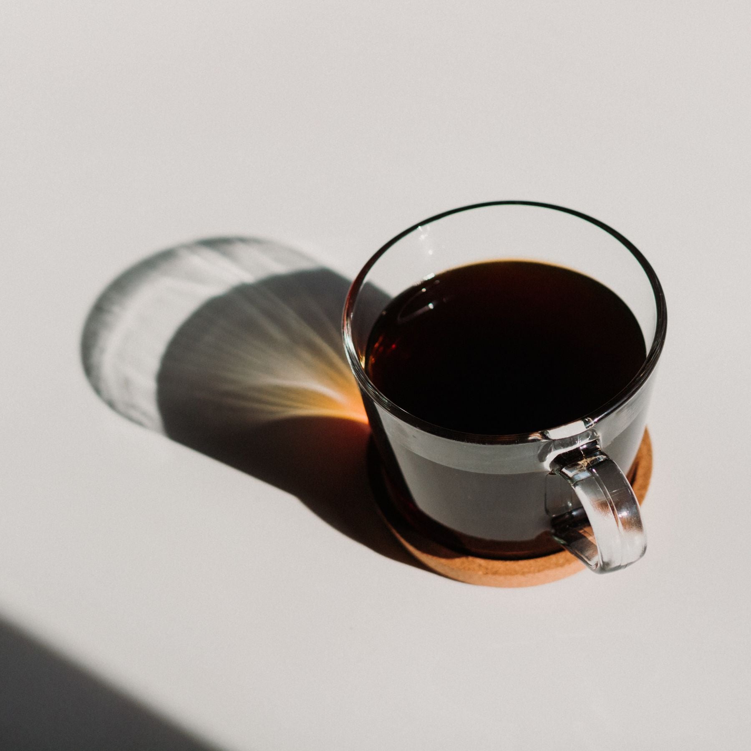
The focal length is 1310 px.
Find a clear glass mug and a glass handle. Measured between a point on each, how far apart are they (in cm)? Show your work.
Clear glass mug: pixel (541, 459), depth: about 39.2 cm
Glass handle: pixel (598, 511), depth: about 38.0 cm
Offset across the image: about 2.1 cm
Depth offset = 39.2 - 38.0 = 1.2 cm
Total distance = sqrt(offset across the image^2 + depth offset^2) = sqrt(2.1^2 + 1.2^2) = 2.4 cm
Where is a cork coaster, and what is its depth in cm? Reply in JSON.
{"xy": [505, 568], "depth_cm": 44.1}
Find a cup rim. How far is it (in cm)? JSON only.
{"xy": [507, 437], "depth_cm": 37.9}
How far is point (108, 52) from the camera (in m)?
0.614
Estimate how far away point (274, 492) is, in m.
0.474
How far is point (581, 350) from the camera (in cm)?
43.1
